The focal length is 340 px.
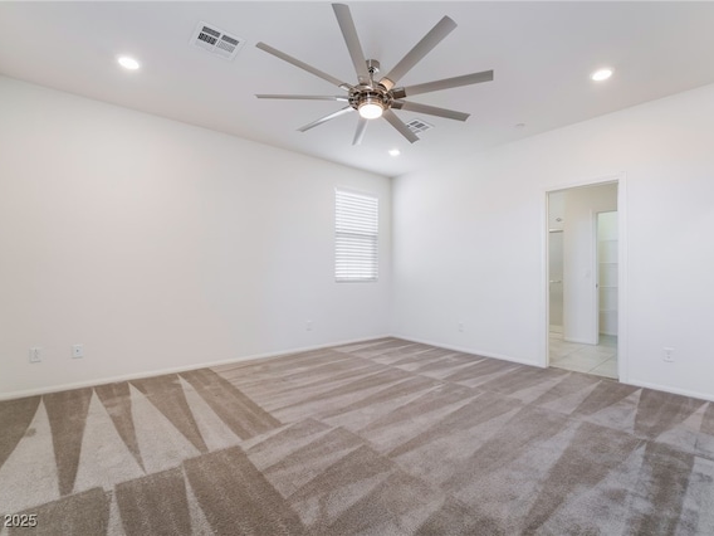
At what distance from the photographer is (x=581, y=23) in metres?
2.30

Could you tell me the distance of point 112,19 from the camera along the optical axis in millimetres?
2422

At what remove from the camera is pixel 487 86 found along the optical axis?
3.07 m

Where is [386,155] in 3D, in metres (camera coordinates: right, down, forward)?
(0.45, -1.68, 4.99)

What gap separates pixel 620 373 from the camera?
350 cm

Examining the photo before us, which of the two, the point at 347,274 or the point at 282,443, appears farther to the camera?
the point at 347,274

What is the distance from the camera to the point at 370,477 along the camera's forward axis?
190 centimetres

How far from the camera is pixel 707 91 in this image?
9.94 ft

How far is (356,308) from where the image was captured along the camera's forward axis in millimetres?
5730

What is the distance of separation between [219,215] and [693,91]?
5.23 m

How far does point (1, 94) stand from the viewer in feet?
10.4

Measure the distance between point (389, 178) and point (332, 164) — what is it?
49.9 inches

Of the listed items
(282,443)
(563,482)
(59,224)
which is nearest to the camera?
(563,482)

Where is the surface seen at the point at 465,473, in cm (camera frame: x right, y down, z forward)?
(64, 120, 193)

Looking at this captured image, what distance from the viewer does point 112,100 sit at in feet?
11.7

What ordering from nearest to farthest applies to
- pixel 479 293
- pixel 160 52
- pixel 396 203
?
1. pixel 160 52
2. pixel 479 293
3. pixel 396 203

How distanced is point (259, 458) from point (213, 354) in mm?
2446

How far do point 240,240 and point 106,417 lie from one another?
240 cm

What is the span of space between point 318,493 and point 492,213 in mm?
4113

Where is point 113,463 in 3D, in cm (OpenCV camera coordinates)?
(-147, 118, 209)

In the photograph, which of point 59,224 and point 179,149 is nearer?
point 59,224

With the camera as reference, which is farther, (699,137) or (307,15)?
(699,137)

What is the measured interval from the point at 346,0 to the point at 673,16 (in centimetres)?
223
